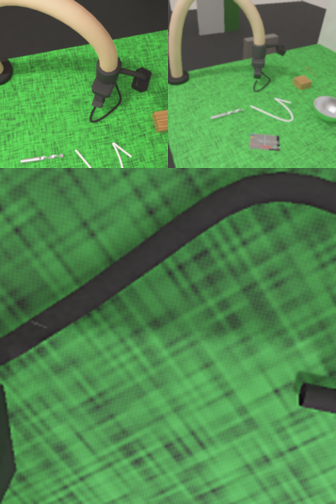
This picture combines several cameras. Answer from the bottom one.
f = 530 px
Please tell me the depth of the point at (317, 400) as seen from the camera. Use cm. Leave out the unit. 13.8
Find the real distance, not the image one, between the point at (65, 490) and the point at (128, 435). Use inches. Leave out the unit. 1.2
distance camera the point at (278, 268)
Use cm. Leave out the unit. 12.9
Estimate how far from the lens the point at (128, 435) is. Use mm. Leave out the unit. 156
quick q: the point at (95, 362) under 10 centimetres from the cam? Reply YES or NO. NO.
